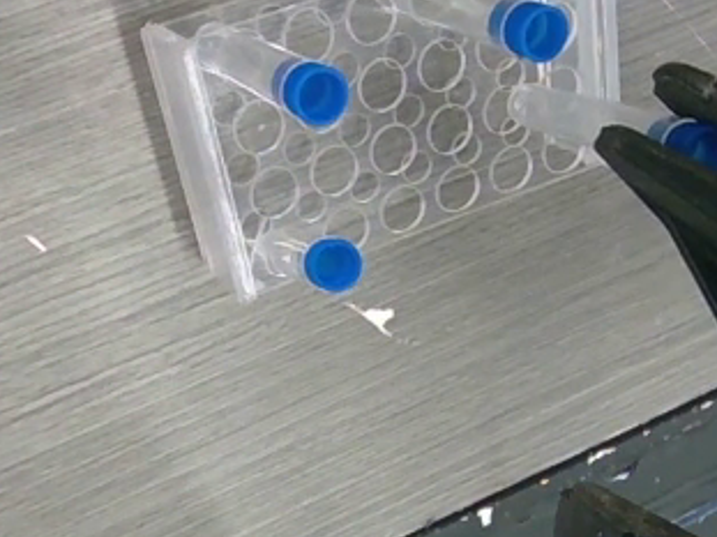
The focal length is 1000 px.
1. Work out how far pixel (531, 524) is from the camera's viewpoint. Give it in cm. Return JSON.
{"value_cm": 42.1}
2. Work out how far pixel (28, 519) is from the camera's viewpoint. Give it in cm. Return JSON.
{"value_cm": 31.5}
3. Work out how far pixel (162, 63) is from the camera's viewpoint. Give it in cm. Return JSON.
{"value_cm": 27.3}
